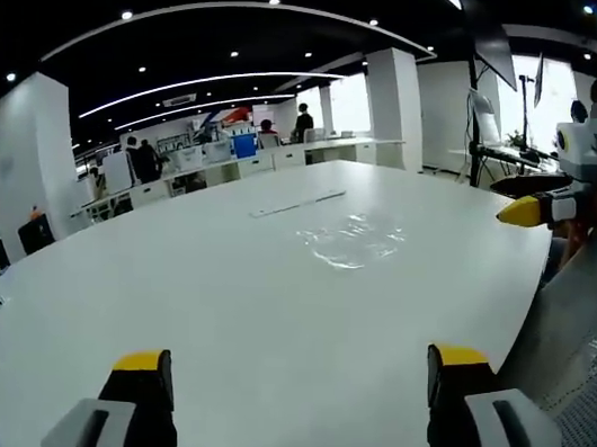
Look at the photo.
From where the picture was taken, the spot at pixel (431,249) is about 37.7 centimeters away.
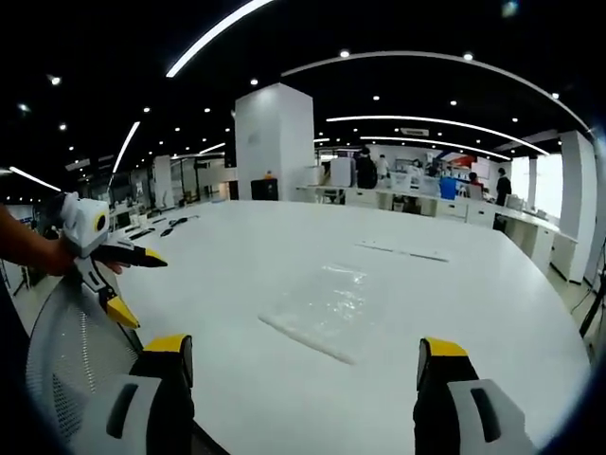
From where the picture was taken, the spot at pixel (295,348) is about 25.1 centimeters away.
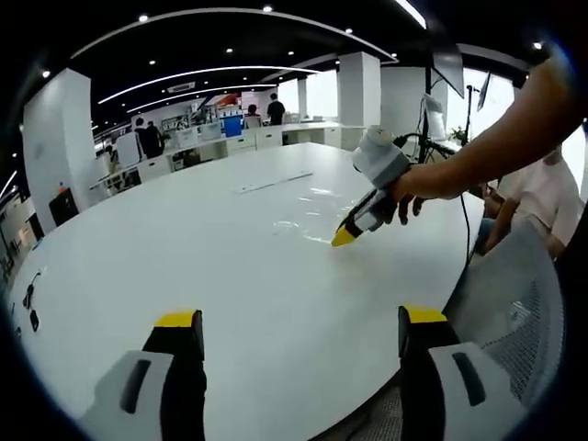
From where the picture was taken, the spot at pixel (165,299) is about 24.8 centimeters away.
